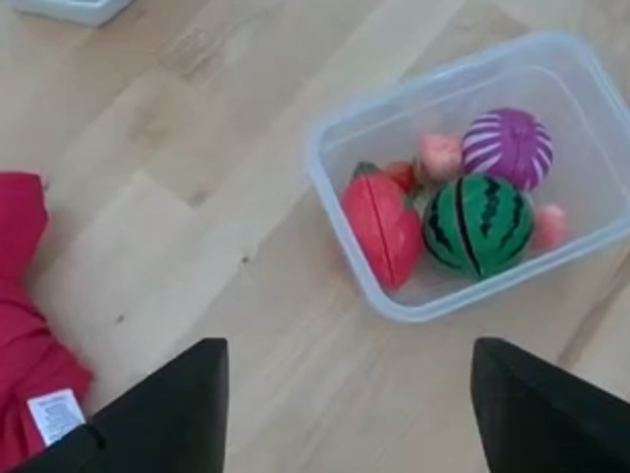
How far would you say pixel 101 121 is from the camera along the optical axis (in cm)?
43.9

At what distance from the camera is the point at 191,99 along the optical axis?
44.7 centimetres

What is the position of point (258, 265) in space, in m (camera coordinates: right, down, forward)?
(-0.036, 0.018, 0.416)

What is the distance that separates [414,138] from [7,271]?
0.255 metres

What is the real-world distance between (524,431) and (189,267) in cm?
34.4

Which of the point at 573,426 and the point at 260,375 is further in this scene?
the point at 260,375

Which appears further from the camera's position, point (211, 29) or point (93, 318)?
point (211, 29)

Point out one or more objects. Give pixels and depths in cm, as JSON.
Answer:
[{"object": "purple ball", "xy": [510, 148], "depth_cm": 40.0}, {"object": "green striped ball", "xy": [477, 224], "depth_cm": 36.6}]

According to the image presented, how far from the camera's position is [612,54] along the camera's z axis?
1.551 feet

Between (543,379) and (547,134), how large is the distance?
35.2 cm

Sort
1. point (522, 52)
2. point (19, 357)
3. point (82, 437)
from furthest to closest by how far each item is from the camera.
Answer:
point (522, 52) > point (19, 357) > point (82, 437)

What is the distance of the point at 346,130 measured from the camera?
363mm

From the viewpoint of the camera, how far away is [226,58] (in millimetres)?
457

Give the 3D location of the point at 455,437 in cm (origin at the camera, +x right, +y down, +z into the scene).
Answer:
(8.3, 11.9, 39.1)

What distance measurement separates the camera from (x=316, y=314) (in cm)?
40.8

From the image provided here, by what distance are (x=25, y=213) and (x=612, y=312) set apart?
35.9 cm

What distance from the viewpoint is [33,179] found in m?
0.382

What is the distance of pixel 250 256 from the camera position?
1.369 ft
